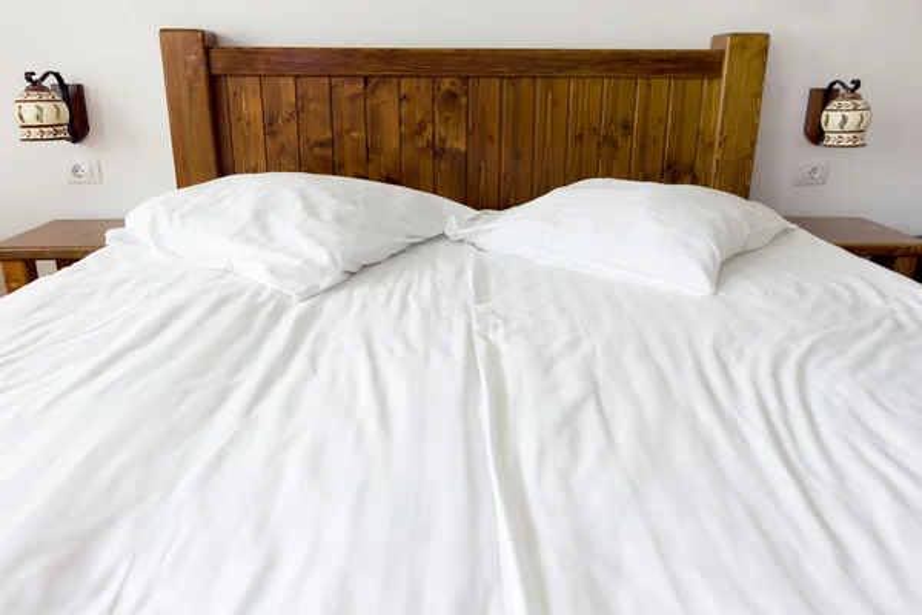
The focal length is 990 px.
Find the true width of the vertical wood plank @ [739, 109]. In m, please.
0.10 m
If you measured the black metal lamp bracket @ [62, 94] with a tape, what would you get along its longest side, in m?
0.20 m
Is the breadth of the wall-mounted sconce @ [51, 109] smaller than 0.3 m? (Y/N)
Y
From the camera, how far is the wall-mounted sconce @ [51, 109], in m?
2.56 m
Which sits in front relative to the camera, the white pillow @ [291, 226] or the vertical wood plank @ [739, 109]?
the white pillow
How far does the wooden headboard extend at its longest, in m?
1.59 m
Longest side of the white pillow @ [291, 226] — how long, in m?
0.78 m
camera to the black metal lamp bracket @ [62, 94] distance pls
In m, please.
2.64 m
